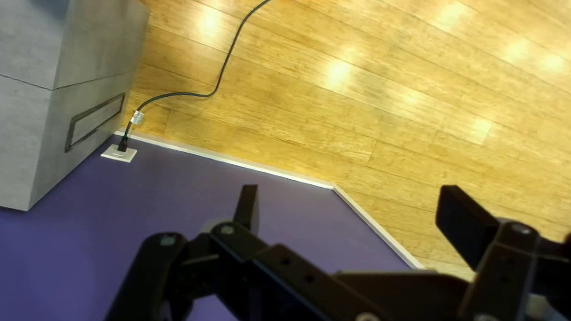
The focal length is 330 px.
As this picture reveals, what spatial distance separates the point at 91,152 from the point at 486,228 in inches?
38.89

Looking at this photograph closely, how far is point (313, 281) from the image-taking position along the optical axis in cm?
8.5

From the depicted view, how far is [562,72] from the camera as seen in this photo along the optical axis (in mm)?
1714

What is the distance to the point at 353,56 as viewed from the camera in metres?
1.434

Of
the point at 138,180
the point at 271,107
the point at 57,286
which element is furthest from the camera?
the point at 271,107

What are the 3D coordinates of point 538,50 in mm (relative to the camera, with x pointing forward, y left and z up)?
(1635, -1238, 541)

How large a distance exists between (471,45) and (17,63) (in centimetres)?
168.8

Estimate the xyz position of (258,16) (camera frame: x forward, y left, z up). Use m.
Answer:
(1.289, 0.106, 0.557)

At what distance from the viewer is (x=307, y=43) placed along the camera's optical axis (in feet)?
4.492

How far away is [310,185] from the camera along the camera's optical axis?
4.770 feet

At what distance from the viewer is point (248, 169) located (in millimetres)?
1358

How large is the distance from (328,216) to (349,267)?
0.328m

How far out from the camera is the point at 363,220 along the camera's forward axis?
48.04 inches

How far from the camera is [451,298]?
0.288ft

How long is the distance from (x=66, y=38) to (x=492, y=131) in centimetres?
186.9

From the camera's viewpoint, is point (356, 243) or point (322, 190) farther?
point (322, 190)

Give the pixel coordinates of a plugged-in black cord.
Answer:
(219, 80)

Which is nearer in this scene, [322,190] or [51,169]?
[51,169]
